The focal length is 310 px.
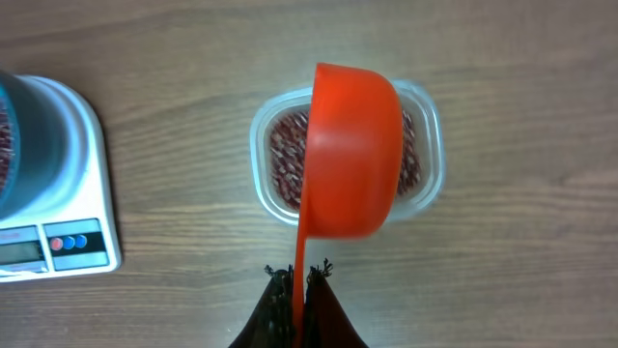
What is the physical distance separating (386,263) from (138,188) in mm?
285

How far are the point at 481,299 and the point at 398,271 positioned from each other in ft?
0.29

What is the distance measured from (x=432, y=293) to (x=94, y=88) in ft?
1.42

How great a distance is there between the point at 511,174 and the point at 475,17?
16.3 centimetres

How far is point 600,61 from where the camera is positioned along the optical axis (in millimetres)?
306

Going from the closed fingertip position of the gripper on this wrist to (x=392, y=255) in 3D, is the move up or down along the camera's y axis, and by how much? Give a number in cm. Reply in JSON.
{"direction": "down", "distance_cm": 5.2}

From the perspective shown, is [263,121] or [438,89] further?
[438,89]

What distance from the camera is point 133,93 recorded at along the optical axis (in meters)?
0.35

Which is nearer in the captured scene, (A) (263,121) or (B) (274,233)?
(A) (263,121)

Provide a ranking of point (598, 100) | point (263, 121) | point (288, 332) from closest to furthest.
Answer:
point (288, 332) → point (263, 121) → point (598, 100)

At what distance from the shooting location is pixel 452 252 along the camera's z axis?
323 millimetres

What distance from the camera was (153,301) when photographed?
353 mm

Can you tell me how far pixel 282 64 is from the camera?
333mm

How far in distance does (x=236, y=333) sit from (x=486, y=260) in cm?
27.9

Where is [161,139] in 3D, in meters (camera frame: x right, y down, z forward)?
(-0.161, -0.037, 0.347)

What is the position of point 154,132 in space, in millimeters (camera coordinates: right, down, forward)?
(-170, -44, 348)

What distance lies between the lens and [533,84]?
31.2 centimetres

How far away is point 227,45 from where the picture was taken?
0.34 metres

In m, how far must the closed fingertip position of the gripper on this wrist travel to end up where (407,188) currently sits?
0.21

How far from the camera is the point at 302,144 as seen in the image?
289 mm

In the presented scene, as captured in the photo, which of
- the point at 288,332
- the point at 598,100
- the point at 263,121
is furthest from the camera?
the point at 598,100

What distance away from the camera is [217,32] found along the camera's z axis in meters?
0.34

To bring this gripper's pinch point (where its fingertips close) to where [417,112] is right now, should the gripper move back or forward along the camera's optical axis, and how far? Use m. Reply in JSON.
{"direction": "forward", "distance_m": 0.170}

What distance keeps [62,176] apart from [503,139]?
45.0 centimetres

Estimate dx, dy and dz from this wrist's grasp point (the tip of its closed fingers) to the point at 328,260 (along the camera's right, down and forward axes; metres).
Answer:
(0.024, 0.059, 0.239)

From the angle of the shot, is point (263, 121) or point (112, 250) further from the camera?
point (112, 250)

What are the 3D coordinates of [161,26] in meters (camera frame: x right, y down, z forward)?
(-0.160, -0.161, 0.344)
